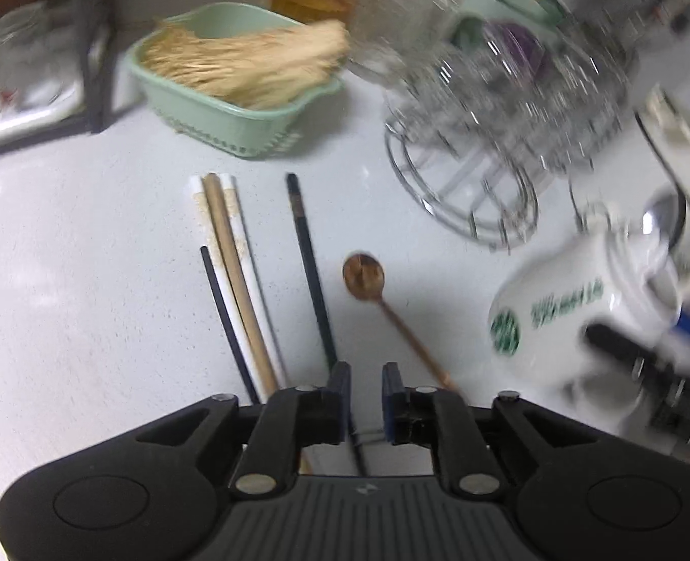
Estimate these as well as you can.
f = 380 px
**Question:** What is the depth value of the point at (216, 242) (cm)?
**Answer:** 22.0 cm

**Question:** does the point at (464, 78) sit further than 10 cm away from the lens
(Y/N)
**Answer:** Y

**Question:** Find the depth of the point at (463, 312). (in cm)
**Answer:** 26.3 cm

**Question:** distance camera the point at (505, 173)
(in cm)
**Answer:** 35.7 cm

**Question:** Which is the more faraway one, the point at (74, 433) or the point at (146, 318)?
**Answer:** the point at (146, 318)

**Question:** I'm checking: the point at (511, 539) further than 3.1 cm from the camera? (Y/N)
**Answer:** Y

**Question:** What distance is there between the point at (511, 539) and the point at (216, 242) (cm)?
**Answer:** 21.3 cm

